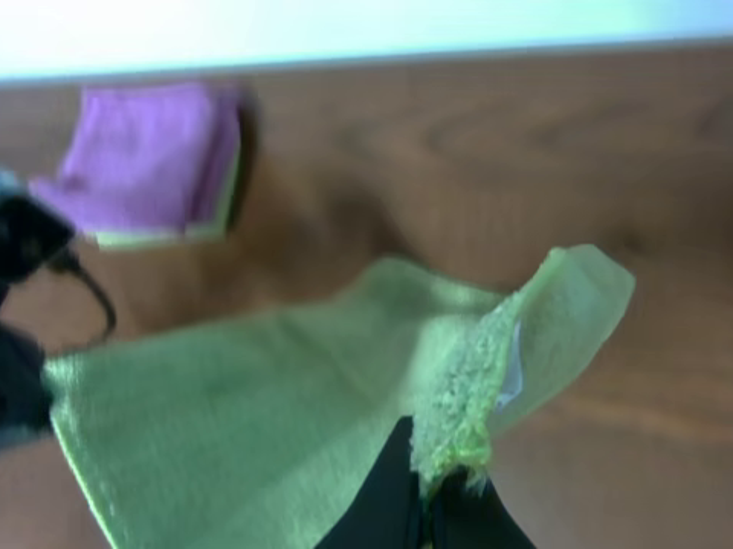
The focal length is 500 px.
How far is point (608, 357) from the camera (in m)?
0.369
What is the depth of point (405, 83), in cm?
51.2
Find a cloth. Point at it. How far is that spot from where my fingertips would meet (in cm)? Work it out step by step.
Where the fingertips would meet: at (423, 454), depth ≈ 9.5 cm
Cloth: at (139, 182), depth ≈ 45.8 cm
Ahead = object depth − fingertip depth = 45.8 − 9.5 = 36.3 cm
Right of the fingertips ≈ -26.5 cm
Down from the fingertips ≈ -11.9 cm
Total distance = √(ahead² + right² + down²) = √(36.3² + (-26.5)² + (-11.9)²) = 46.5 cm
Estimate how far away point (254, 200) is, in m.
0.507
